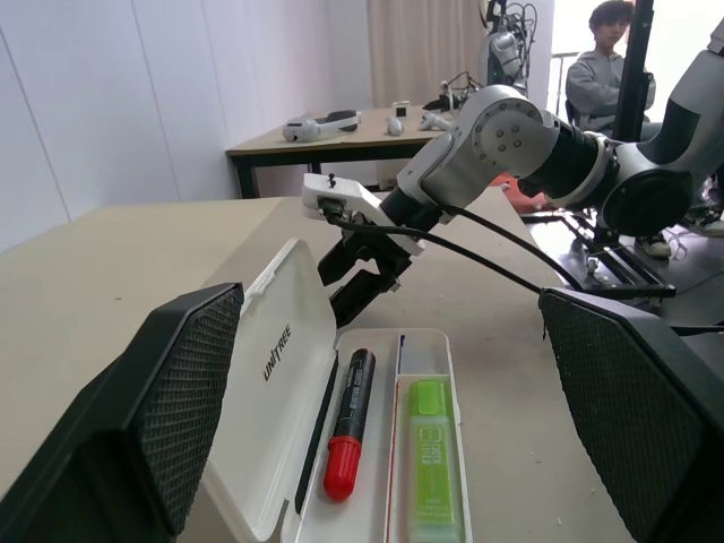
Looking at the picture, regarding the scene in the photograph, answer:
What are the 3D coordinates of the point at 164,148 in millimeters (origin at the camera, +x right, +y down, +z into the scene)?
(-436, -279, 978)

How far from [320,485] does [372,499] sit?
0.031 metres

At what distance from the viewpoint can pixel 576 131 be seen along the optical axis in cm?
34.3

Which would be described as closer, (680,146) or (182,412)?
(182,412)

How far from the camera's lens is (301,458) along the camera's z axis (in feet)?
0.829

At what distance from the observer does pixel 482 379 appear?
303mm

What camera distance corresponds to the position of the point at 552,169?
0.345 meters

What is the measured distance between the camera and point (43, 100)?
72.9cm

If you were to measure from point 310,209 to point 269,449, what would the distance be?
0.620ft

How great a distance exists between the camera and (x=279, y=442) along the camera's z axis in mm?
249

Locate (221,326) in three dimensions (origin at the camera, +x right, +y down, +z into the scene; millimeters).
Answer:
(-28, 10, 89)

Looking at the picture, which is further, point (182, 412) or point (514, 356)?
point (514, 356)

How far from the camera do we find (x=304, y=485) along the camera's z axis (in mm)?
239

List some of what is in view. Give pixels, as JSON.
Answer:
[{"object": "seated person", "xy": [600, 68]}]

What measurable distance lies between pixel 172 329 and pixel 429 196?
12.11 inches

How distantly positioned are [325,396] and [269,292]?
0.298ft

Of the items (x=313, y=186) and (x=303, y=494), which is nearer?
(x=303, y=494)

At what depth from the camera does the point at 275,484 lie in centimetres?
22.9
